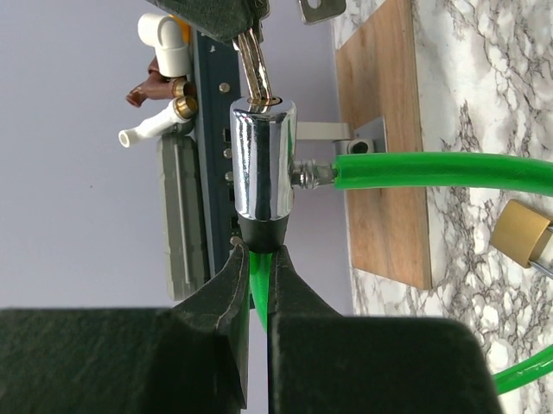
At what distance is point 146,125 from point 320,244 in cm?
44.3

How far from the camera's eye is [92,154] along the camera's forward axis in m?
0.603

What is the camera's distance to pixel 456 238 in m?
0.438

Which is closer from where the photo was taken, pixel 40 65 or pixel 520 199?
pixel 520 199

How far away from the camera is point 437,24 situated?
0.437 metres

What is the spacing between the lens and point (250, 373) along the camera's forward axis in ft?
2.229

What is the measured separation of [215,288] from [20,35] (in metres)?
0.714

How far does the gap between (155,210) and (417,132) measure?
466 millimetres

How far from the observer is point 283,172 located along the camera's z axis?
11.6cm

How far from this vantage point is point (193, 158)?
412mm

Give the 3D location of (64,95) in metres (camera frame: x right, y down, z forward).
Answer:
(-0.378, -0.204, 0.590)

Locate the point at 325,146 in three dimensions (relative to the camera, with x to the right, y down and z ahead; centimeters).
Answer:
(9.9, -13.8, 72.0)

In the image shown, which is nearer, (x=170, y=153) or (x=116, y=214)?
(x=170, y=153)

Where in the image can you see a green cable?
(448, 169)

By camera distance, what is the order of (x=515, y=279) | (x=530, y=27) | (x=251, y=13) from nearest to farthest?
(x=251, y=13) < (x=530, y=27) < (x=515, y=279)

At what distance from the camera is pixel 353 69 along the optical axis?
0.627 meters

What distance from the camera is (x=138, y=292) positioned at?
2.042ft

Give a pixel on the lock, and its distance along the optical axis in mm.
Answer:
(522,233), 335 mm

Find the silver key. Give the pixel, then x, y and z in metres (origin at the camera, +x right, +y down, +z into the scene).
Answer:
(256, 73), at (-0.007, -0.043, 0.106)

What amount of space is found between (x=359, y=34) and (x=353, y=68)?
0.058 meters
